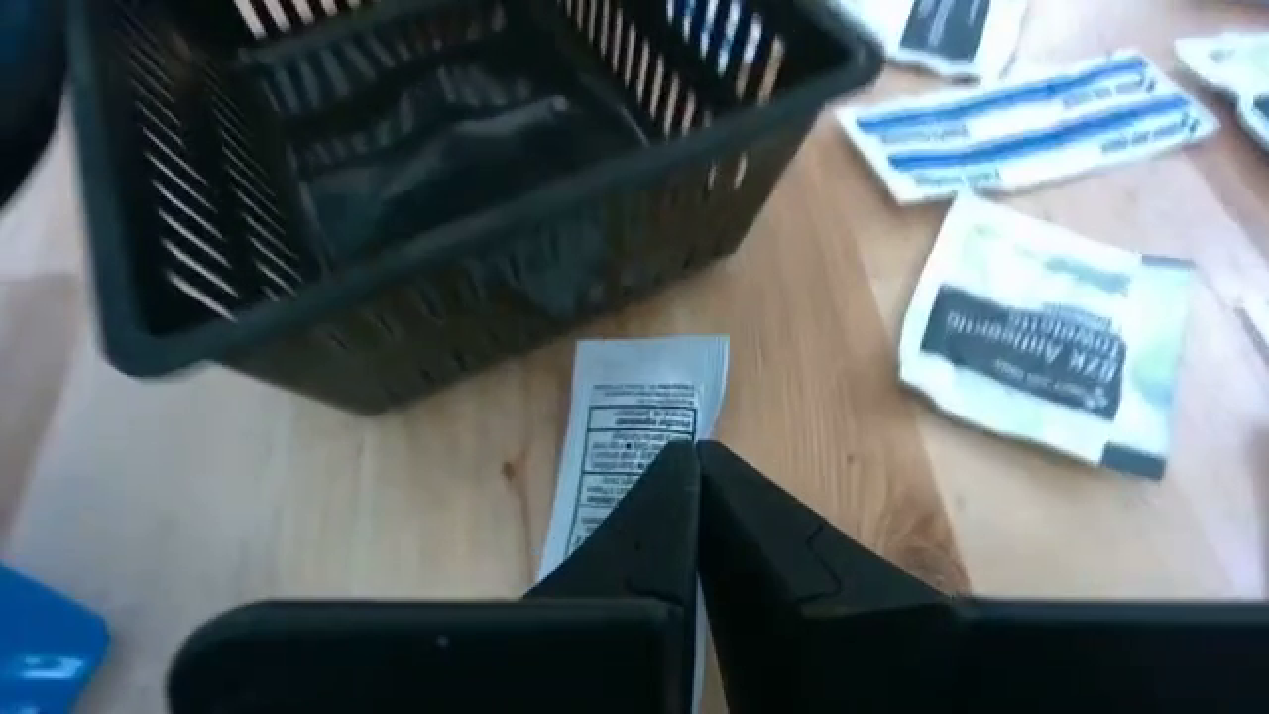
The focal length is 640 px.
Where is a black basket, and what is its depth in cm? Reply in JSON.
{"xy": [415, 189], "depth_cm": 15.6}
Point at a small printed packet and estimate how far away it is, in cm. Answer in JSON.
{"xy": [639, 429], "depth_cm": 12.5}
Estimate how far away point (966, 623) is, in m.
0.035
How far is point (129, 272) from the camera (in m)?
0.081
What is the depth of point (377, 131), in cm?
16.6
